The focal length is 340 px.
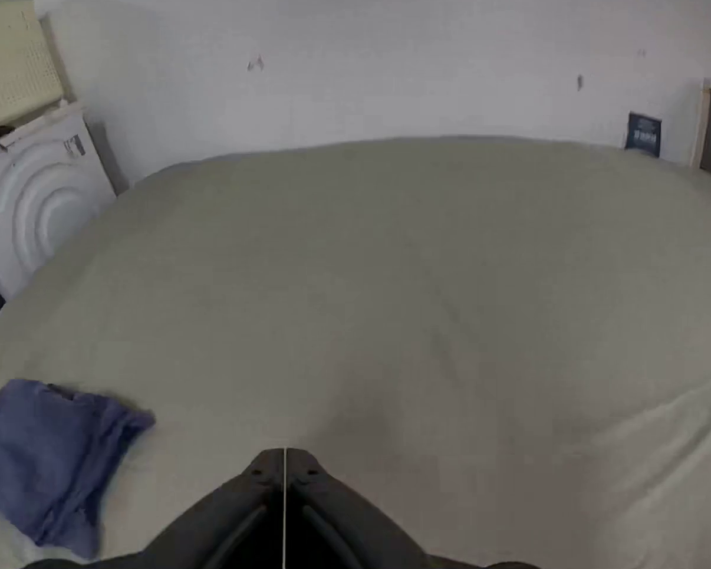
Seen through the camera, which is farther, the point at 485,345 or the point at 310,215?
the point at 310,215

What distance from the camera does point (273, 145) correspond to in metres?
0.974

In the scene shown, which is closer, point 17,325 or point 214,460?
point 214,460

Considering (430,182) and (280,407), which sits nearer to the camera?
(280,407)

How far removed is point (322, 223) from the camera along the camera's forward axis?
50.4cm

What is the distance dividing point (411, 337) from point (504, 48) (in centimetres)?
92.0

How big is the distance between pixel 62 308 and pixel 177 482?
0.409m

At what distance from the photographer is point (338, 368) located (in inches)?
11.36

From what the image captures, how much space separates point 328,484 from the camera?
0.259ft

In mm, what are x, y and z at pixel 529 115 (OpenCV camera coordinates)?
(542, -503, 862)

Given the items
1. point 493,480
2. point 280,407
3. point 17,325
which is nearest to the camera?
point 493,480

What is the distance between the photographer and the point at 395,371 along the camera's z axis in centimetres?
28.1

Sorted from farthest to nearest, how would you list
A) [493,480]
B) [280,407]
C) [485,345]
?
[485,345] > [280,407] > [493,480]

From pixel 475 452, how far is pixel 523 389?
0.073 metres

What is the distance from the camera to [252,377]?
285 mm

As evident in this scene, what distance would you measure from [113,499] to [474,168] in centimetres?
76.5

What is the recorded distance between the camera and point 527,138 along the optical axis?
865 mm

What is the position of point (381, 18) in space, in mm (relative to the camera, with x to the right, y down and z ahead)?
(108, -713, 730)

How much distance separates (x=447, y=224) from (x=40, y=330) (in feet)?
2.127

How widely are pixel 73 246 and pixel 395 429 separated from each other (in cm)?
80.3

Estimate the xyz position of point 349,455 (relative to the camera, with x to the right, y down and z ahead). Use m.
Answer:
(-0.001, 0.124, 0.225)

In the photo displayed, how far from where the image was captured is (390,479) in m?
0.209

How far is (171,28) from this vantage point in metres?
0.715
